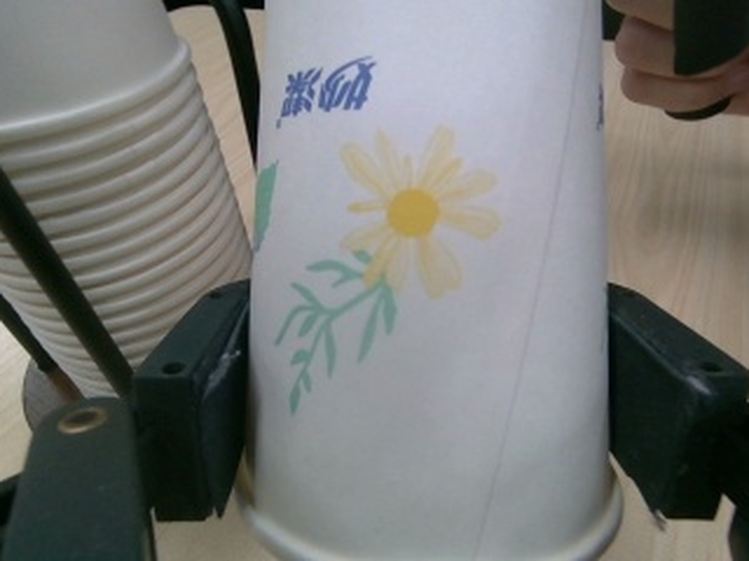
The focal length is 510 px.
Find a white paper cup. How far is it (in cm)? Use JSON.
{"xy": [427, 447], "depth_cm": 5.6}
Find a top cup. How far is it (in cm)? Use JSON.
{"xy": [24, 61], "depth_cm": 9.6}
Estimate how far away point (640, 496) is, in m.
0.15
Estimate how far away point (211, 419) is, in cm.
6.3
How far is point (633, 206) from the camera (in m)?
0.26
